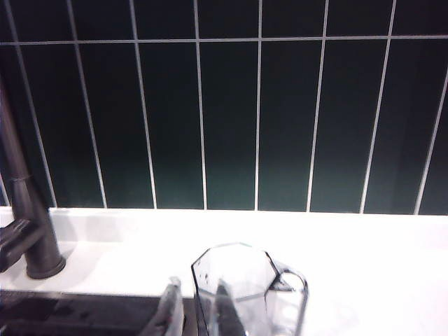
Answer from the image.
State the lateral offset of the mug near (242, 280) with respect to the gripper tips. Give it in inches.
=> right: 0.8 inches
Given the gripper's current pointing direction, how far ahead of the fingertips is the mug near (242, 280), in inches?
=> around 5.2 inches
